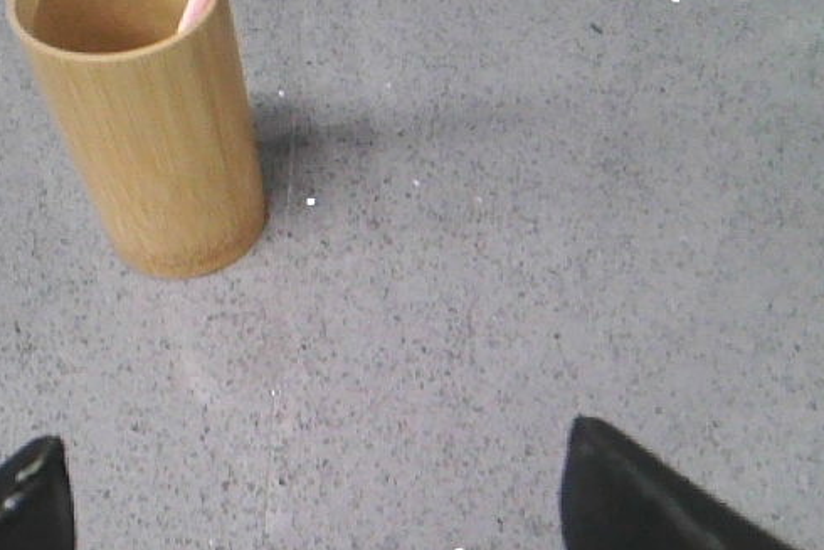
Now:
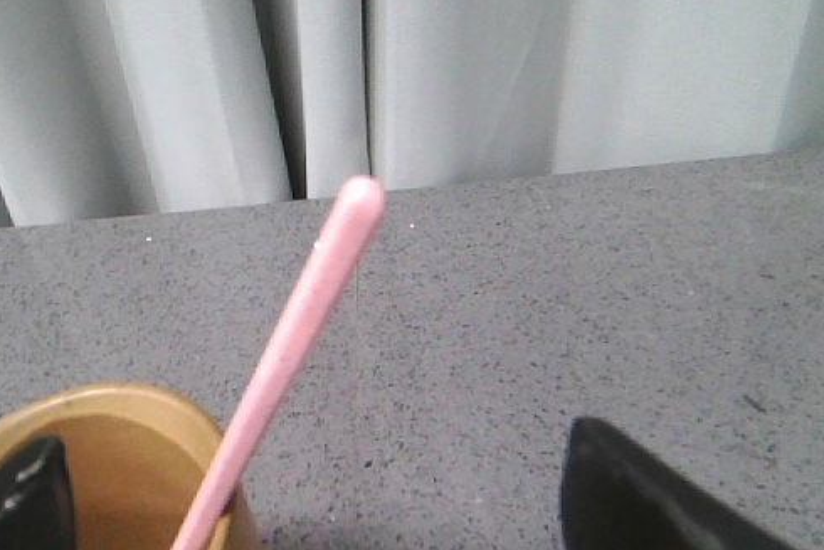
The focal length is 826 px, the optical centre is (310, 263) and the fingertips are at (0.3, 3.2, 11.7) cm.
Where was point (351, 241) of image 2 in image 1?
out of view
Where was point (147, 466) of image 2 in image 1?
out of view
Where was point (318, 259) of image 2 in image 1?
out of view
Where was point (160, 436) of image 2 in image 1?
out of view
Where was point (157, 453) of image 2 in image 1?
out of view
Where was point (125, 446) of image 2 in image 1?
out of view
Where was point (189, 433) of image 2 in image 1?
out of view
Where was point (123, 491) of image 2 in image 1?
[139, 17]
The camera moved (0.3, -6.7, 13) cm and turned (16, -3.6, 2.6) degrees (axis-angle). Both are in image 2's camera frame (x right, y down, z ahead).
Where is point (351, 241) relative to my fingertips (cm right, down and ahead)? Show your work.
In image 1: out of view, so can't triangulate
Estimated depth ≈ 13.2 cm
Right of the camera = (x - centre x) × depth / focal length = (351 - 310) × 13.2 / 826 = 0.7 cm
Down from the camera = (y - centre y) × depth / focal length = (241 - 263) × 13.2 / 826 = -0.4 cm
Offset = (right, down, depth) - fingertips = (0.7, -0.4, 13.2) - (0.3, 3.2, 11.7) = (0.4, -3.6, 1.5) cm
Between the fingers? no
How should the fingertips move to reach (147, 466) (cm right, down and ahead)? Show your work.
In image 1: out of view, so can't triangulate
Estimated depth ≈ 23.4 cm
Right of the camera = (x - centre x) × depth / focal length = (147 - 310) × 23.4 / 826 = -4.6 cm
Down from the camera = (y - centre y) × depth / focal length = (466 - 263) × 23.4 / 826 = 5.8 cm
Offset = (right, down, depth) - fingertips = (-4.6, 5.8, 23.4) - (0.3, 3.2, 11.7) = (-4.9, 2.6, 11.7) cm
Between the fingers? no
